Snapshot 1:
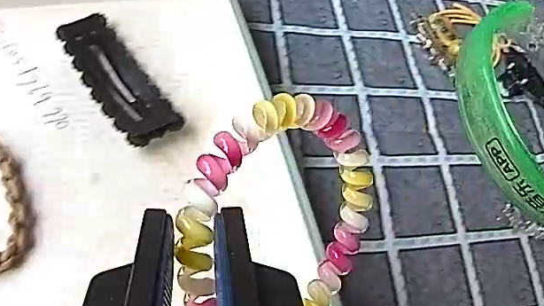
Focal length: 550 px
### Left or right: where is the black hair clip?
left

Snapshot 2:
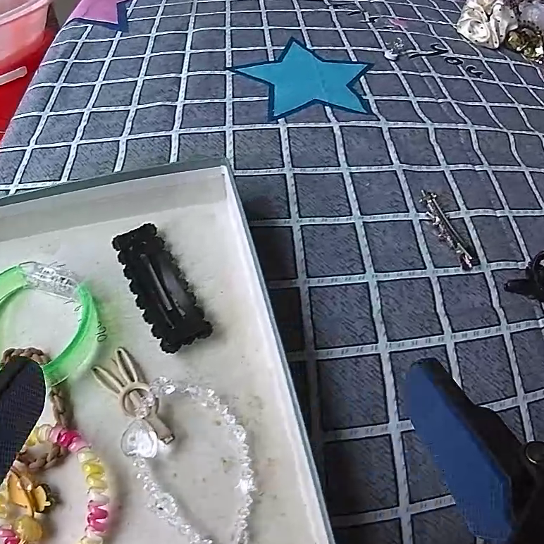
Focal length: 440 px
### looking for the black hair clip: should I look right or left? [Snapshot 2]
left

